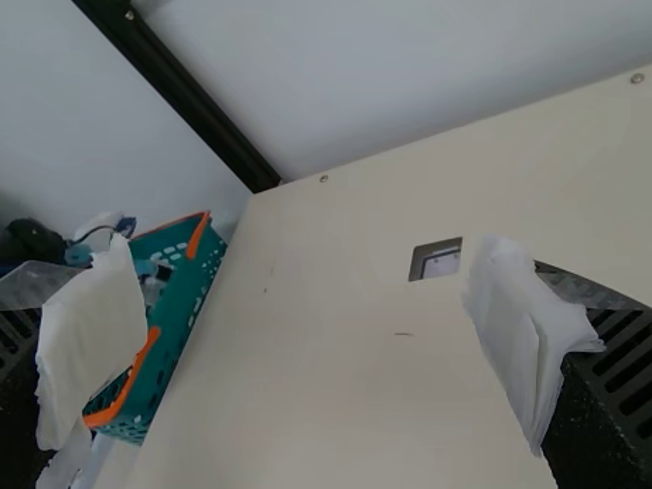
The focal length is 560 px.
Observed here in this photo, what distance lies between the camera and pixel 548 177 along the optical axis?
60.7 cm

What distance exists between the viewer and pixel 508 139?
681 millimetres

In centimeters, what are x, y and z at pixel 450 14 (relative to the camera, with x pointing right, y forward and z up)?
(15.4, 69.7, 28.3)

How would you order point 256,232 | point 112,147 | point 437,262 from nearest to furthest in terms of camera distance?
point 437,262 → point 256,232 → point 112,147

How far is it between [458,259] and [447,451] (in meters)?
0.218

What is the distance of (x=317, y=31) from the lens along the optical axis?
2.499 feet

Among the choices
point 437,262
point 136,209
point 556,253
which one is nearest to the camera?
point 556,253

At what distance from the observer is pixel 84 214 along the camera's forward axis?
124.9 cm

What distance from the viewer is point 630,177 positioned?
544 mm

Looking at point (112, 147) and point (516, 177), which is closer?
point (516, 177)

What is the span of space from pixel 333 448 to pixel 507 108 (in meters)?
0.508

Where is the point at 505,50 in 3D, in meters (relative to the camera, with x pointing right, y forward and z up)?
(0.227, 0.707, 0.245)

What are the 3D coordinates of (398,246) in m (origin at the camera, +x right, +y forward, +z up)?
(0.088, 0.679, -0.003)

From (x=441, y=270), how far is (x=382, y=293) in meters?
0.075

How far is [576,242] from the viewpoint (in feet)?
1.754

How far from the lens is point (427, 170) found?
73.5cm

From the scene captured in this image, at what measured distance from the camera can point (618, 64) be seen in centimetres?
67.8

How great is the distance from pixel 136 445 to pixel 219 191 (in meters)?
0.476

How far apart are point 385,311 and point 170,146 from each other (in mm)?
572

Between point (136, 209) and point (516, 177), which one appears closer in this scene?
point (516, 177)

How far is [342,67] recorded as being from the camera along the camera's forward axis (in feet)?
2.596

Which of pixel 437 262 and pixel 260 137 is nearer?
pixel 437 262

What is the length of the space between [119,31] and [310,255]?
410 millimetres
